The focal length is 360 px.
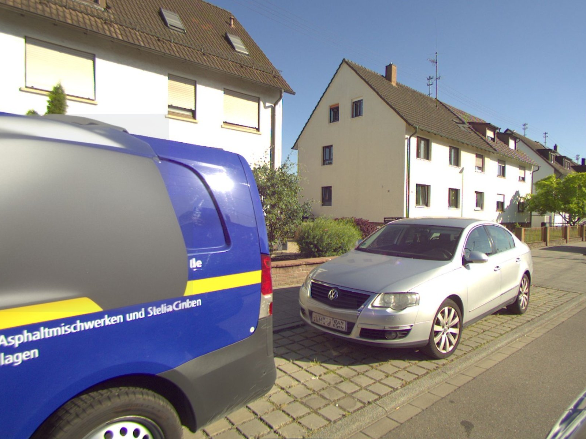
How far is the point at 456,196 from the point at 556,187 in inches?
443

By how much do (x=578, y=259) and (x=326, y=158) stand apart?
15.6 metres

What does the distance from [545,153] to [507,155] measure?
14.5 m

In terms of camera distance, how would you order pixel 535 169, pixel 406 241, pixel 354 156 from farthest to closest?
1. pixel 535 169
2. pixel 354 156
3. pixel 406 241

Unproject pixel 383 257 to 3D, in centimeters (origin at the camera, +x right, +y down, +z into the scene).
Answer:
(110, 45, 438)

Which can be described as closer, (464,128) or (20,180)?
(20,180)

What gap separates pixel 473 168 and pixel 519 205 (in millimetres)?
9992

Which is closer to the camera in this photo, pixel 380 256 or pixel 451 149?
pixel 380 256

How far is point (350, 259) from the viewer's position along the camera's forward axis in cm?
452

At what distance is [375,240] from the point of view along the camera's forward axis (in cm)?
512

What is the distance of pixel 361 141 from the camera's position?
73.6 feet

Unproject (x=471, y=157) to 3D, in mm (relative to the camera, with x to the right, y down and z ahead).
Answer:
(12578, -4223, 25282)

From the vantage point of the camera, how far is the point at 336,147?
79.1ft

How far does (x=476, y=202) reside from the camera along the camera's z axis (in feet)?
85.1

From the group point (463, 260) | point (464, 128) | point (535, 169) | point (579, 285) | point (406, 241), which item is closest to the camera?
point (463, 260)

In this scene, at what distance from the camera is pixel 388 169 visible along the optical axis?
20951mm

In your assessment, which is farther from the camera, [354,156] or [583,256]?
[354,156]

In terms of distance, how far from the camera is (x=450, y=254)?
169 inches

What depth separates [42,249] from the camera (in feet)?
4.89

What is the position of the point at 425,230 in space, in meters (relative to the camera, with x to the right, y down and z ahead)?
(1.85, 0.14, 5.03)

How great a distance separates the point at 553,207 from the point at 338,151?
21866 mm

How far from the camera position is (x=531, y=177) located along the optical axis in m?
33.8

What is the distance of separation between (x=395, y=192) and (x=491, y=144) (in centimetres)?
1205
